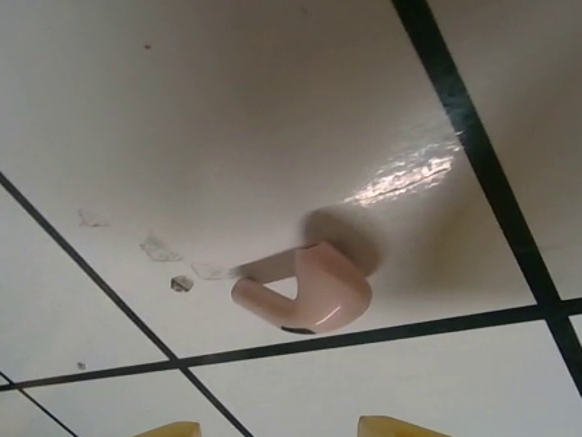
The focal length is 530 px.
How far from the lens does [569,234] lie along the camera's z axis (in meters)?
0.09

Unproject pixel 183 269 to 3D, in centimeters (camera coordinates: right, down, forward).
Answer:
(-2.5, 1.2, 12.2)

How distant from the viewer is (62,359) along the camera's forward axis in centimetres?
17.4

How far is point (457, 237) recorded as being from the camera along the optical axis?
0.09 meters

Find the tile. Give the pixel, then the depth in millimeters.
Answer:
(174, 125), 96 millimeters

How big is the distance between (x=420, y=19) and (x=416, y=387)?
8.3cm

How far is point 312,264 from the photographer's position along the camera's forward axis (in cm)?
9.8

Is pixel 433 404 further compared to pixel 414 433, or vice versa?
pixel 433 404

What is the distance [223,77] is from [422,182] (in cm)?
3.6

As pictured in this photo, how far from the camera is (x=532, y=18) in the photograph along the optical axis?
0.224ft

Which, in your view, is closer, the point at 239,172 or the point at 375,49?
the point at 375,49

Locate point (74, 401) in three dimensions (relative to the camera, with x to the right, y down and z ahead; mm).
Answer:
(-82, 70, 194)

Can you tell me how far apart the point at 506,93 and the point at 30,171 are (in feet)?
0.32

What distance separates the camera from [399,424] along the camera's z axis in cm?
8.4

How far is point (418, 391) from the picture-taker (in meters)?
0.12

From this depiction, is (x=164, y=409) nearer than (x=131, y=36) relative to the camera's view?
No

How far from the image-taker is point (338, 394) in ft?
0.44

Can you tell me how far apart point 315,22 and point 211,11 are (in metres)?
0.02
